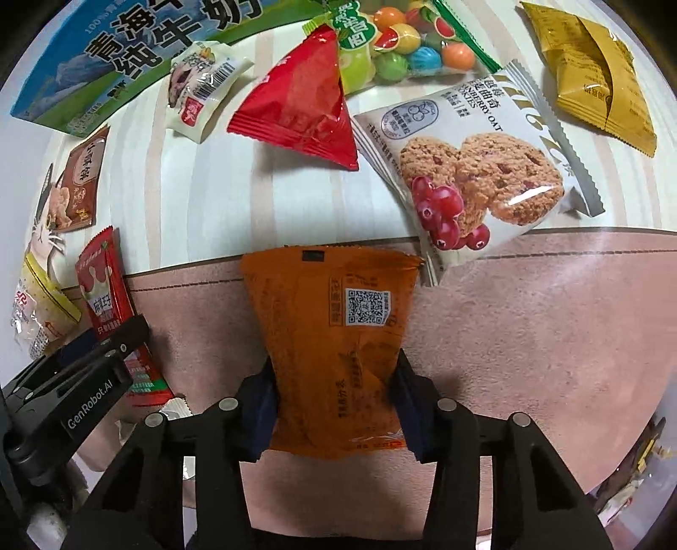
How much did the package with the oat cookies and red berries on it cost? Can't tell from the photo.
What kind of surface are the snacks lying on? They are on a surface covered by a pale striped cloth and a brownish-pink material.
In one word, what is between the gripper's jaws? Packet
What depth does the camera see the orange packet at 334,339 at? 9.0 centimeters
